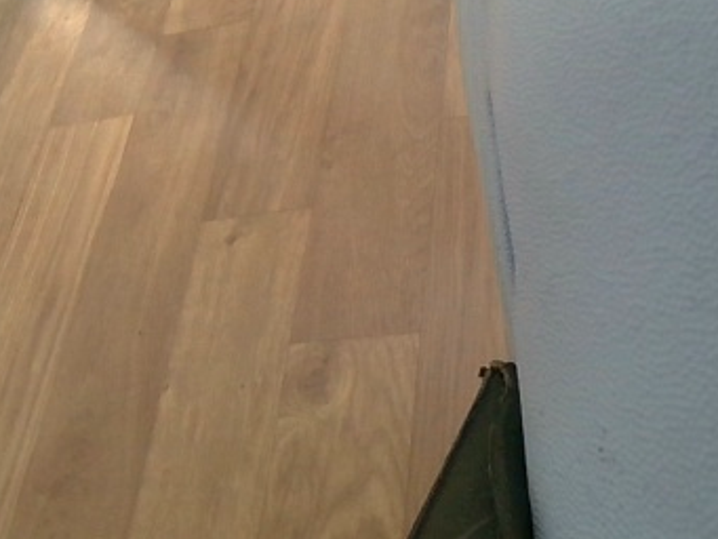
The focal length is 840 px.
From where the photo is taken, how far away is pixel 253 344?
2.399ft

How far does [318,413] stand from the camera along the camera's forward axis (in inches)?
26.34

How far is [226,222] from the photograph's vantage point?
2.678ft

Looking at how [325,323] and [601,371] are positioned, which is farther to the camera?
[325,323]

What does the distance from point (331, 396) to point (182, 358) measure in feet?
0.53

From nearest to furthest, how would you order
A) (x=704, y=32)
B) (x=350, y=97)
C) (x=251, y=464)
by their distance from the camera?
(x=704, y=32) → (x=251, y=464) → (x=350, y=97)

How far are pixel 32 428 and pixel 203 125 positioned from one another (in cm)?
33.3

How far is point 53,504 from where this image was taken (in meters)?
0.74

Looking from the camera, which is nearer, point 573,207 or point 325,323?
point 573,207

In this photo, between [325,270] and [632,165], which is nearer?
[632,165]

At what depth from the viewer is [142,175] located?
89.8 cm

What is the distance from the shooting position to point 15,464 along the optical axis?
785 millimetres

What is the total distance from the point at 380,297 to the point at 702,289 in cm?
63.5

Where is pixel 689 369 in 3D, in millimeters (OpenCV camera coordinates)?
(26, 8, 63)

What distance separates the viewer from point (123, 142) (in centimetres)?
93.6

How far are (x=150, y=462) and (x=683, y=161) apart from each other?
0.70 meters

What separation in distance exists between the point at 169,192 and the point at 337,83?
7.95 inches

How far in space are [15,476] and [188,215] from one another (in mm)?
273

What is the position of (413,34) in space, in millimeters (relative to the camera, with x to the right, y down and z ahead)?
(55, -235, 830)

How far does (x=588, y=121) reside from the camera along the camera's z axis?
0.217 feet

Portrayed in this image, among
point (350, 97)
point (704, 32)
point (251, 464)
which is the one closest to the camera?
point (704, 32)

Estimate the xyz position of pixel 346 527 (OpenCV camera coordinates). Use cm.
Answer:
(-0.8, 18.2, 61.4)

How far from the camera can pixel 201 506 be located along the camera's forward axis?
0.68 meters
